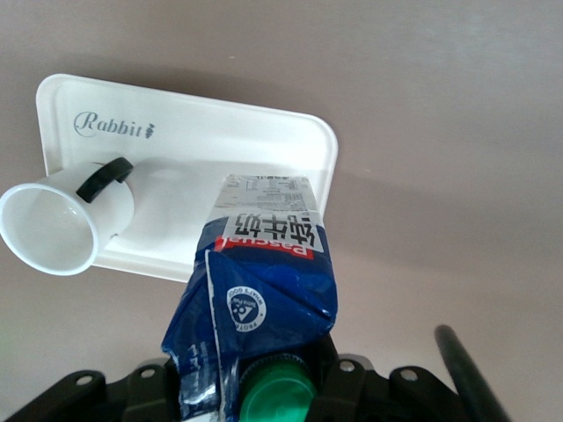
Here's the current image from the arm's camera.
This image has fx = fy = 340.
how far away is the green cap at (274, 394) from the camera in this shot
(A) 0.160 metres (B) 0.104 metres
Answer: B
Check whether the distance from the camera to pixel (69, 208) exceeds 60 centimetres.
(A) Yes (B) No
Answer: B
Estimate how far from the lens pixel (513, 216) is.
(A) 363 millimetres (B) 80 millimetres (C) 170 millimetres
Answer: A
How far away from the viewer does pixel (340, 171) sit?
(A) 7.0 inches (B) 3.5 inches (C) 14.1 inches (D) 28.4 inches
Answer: C
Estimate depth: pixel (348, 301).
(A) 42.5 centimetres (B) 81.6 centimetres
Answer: A
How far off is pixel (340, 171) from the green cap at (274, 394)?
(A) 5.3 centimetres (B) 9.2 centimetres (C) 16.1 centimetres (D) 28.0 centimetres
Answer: D
